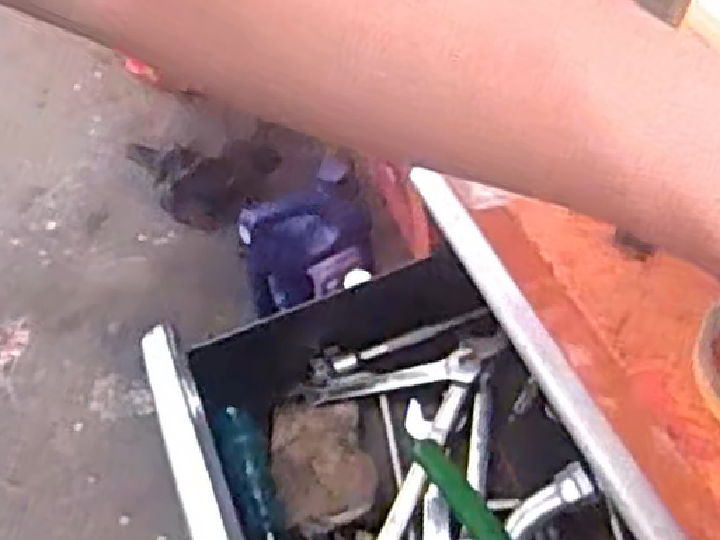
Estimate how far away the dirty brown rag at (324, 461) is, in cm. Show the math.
Edge pixels: (311, 403), (311, 538)
True size ≈ 9.6 cm
Size in pixels = 538 - 403 = 135 px
Focal length ≈ 970 px
Depth = focal length × true size / size in pixels = 970 × 9.6 / 135 = 69.0 cm
